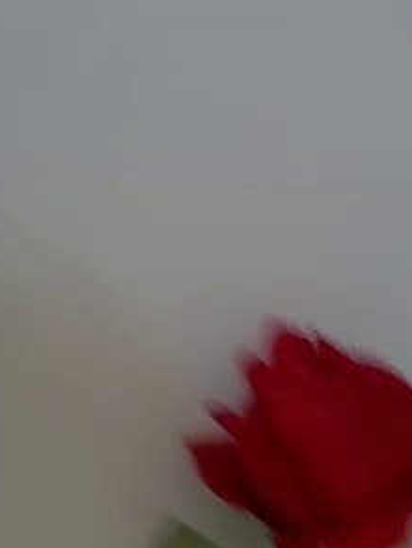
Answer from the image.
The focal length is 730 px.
Q: Has the spot at pixel x=64, y=360 got more than 130 mm of space between it and the camera?
1. No 2. Yes
A: 2
Q: How much distance separates the camera from the spot at pixel x=351, y=211?
1. 202 mm 2. 294 mm
A: 2
Q: What's the depth of the spot at pixel x=135, y=127 in this frame?
1. 127 mm 2. 262 mm 3. 30 mm 4. 62 mm
A: 2
Q: What's the z-distance of the spot at pixel x=219, y=496 from the camera?
1. 653 mm 2. 409 mm 3. 256 mm
A: 3
Q: If you stretched a string from the spot at pixel x=192, y=472 straight to the spot at pixel x=219, y=496, how long would it be (mm)?
A: 18 mm.
Q: please estimate depth for the spot at pixel x=99, y=405
1. 364 mm 2. 257 mm
A: 2
Q: Say the depth of the spot at pixel x=192, y=472.
1. 191 mm 2. 270 mm
A: 2
Q: Let me check the distance from the spot at pixel x=25, y=191 to the spot at pixel x=351, y=211.
1. 63 mm 2. 125 mm 3. 494 mm 4. 248 mm
A: 2
